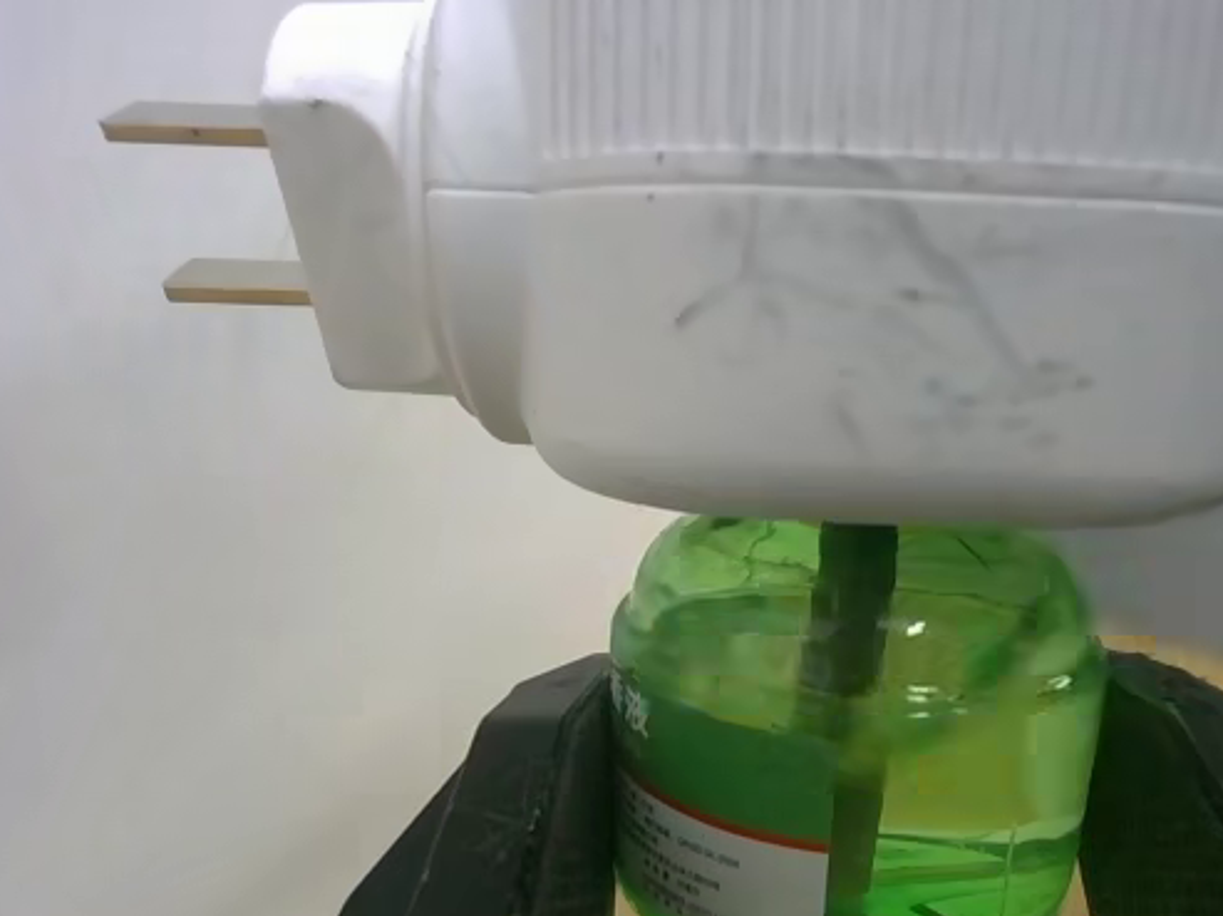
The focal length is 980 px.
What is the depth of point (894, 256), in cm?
5.2
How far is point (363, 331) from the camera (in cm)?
6.7
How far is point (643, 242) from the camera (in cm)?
5.4
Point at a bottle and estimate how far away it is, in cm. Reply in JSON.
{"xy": [862, 706], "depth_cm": 6.9}
